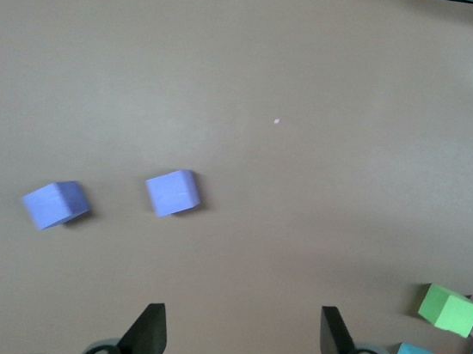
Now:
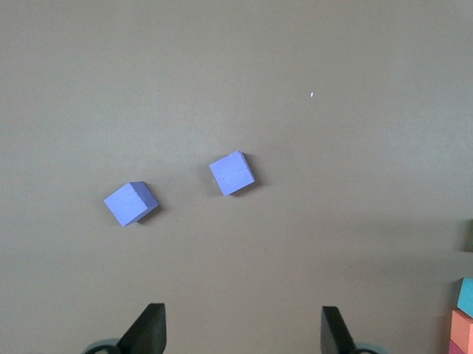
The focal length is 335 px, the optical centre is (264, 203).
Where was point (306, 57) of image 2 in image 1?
[278, 79]
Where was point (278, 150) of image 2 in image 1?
[229, 175]
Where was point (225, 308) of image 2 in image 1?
hidden
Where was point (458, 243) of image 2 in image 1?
[403, 306]
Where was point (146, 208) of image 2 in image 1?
[69, 214]
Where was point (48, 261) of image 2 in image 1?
out of view
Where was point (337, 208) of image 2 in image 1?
[283, 248]
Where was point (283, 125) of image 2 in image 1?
[240, 148]
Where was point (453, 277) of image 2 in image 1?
[391, 341]
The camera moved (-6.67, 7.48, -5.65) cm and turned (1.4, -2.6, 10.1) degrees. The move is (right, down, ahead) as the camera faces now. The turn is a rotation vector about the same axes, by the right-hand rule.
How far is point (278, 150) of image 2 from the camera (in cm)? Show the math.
Match in image 1: (229, 175)
Lens distortion: small
Without the rotation = (229, 175) rotated by (-1.4, 2.6, -10.1) degrees = (241, 188)
Shift in y = 188 - 150 = 38 px
Pixels from centre = 188 - 203 = -15 px
Depth = (focal length * move down - pixels from centre * move ahead) / shift = (335 * 7.48 - (-15) * (-5.65)) / 38 = (2505.8 - 84.75) / 38 = 2421.05 / 38 = 63.7 cm
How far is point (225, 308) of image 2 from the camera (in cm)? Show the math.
Match in image 1: hidden, so can't triangulate
Estimated depth ~ 67.4 cm
